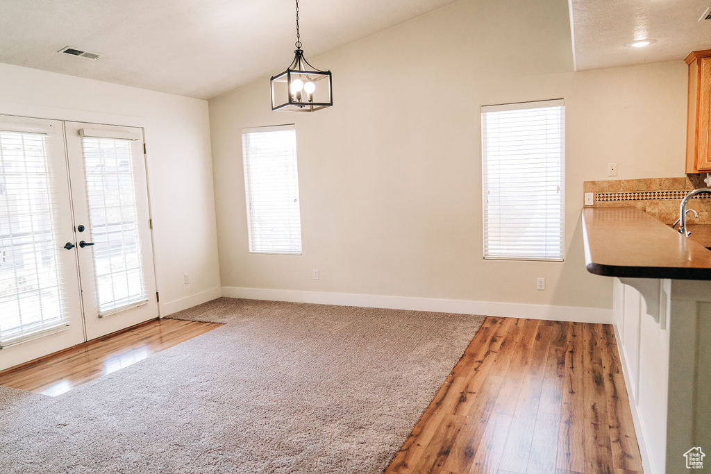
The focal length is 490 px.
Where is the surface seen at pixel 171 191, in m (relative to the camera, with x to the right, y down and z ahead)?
(-2.05, -0.50, 5.42)

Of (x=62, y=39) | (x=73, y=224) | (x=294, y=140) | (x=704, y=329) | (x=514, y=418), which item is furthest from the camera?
(x=294, y=140)

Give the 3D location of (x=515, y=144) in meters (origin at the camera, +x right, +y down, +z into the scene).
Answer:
(1.50, -0.87, 4.57)

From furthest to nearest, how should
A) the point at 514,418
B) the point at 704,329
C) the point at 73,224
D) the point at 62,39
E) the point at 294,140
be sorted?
the point at 294,140, the point at 73,224, the point at 62,39, the point at 514,418, the point at 704,329

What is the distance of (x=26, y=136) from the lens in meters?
3.96

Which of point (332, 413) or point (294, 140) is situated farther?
point (294, 140)

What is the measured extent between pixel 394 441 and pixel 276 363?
1.46m

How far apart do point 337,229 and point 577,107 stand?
267 cm

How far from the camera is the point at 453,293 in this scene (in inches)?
196

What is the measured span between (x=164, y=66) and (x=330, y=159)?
188 centimetres

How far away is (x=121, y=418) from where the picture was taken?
9.74ft

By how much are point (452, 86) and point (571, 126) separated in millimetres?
1172

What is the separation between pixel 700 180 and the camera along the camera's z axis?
4.05 m

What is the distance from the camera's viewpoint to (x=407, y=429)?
8.84ft

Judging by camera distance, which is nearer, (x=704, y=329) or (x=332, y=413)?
(x=704, y=329)

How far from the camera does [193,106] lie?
573cm

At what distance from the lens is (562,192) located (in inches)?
175

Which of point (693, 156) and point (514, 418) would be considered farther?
point (693, 156)

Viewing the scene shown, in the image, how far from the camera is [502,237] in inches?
186

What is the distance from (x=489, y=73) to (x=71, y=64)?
3714mm

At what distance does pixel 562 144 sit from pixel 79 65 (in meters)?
4.30

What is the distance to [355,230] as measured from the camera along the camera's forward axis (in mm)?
5363

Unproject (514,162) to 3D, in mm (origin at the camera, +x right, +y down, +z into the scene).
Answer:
(1495, -707, 4586)
